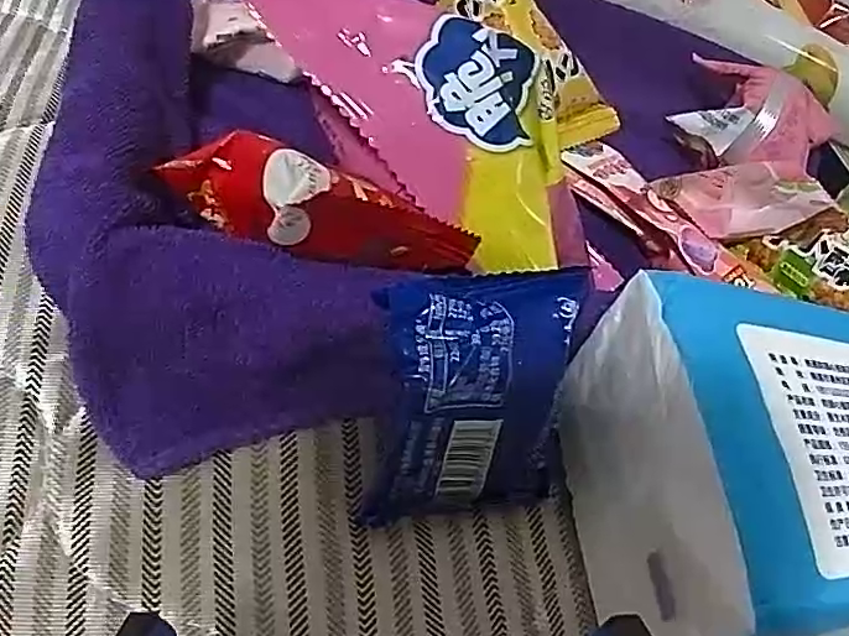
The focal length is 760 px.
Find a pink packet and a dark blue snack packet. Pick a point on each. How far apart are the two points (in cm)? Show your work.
Pink packet: pixel (374, 68), depth ≈ 16.4 cm
Dark blue snack packet: pixel (473, 396), depth ≈ 16.5 cm
Offset in the image plane ≈ 8.0 cm
Depth offset = 16.5 − 16.4 = 0.1 cm
Total distance = √(offset in the image plane² + depth offset²) = √(8.0² + 0.1²) = 8.0 cm
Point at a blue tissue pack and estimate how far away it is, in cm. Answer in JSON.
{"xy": [807, 439], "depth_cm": 15.0}
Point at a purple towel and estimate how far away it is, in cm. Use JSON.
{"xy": [176, 316], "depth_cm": 15.0}
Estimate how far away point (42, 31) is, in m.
0.238
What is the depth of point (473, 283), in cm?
16.4
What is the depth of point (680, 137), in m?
0.296
